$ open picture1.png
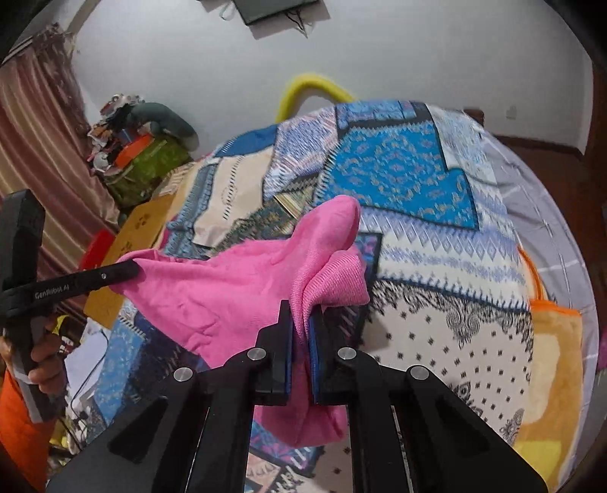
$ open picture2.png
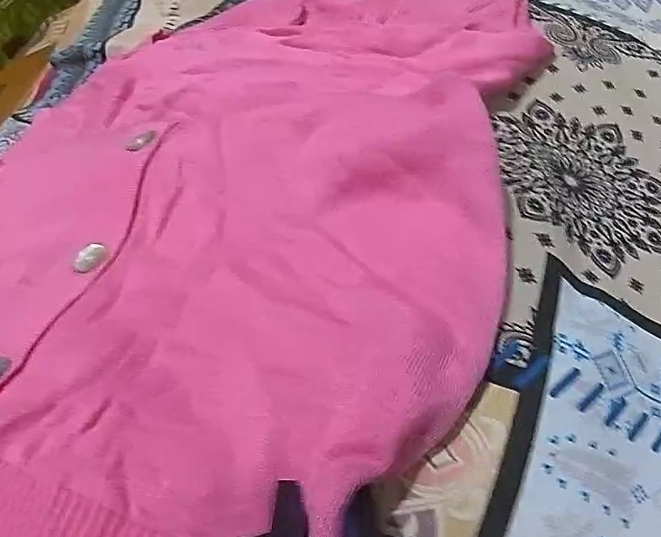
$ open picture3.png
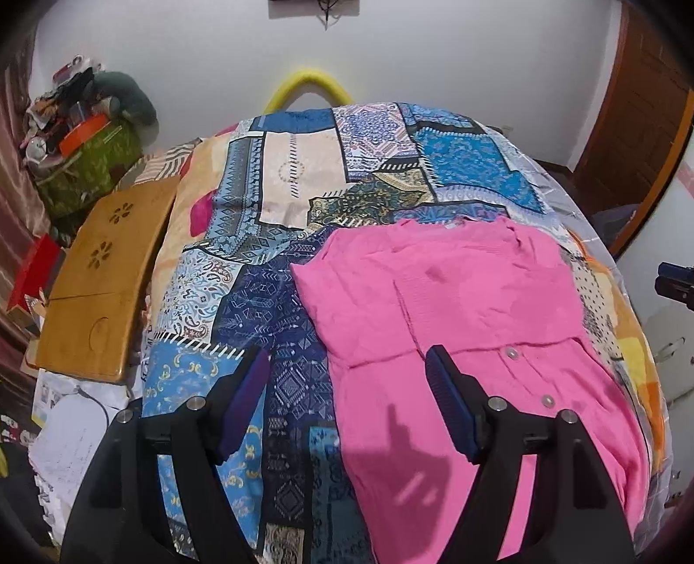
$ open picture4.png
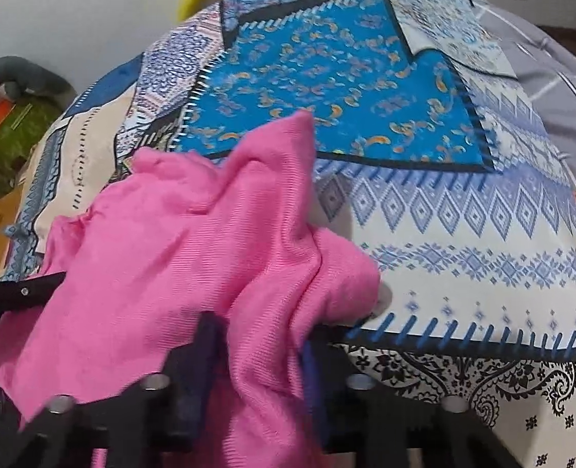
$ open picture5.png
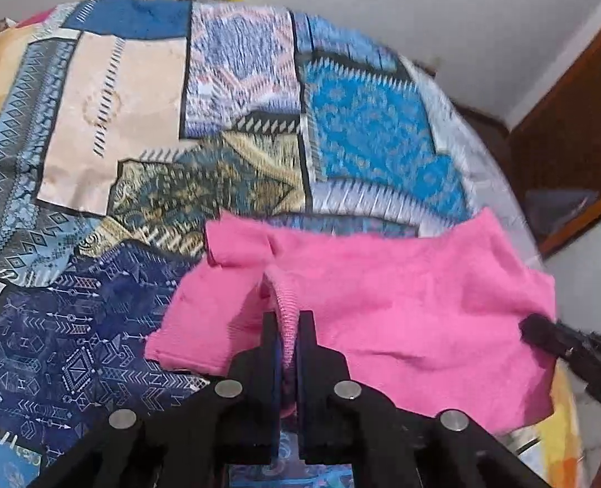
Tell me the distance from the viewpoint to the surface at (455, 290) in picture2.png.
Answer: That's 5.9 inches.
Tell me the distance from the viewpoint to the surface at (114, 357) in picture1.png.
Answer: Its depth is about 13.1 inches.
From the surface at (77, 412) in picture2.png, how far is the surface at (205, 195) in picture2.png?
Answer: The distance is about 3.7 inches.
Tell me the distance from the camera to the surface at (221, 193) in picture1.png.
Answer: It's roughly 22.2 inches from the lens.
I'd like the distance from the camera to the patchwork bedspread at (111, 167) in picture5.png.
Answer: The depth is 13.7 inches.
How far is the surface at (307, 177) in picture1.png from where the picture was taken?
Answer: It's roughly 16.8 inches from the lens.
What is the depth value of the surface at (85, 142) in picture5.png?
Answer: The surface at (85, 142) in picture5.png sits about 13.3 inches away.
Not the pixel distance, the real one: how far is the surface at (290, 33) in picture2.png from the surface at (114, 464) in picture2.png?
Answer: My estimate is 9.6 inches.
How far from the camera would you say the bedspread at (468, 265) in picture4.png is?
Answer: I'd say 5.5 inches.
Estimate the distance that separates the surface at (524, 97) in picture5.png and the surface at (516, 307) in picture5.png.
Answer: 91.9 inches
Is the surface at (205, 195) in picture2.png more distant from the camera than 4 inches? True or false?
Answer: true
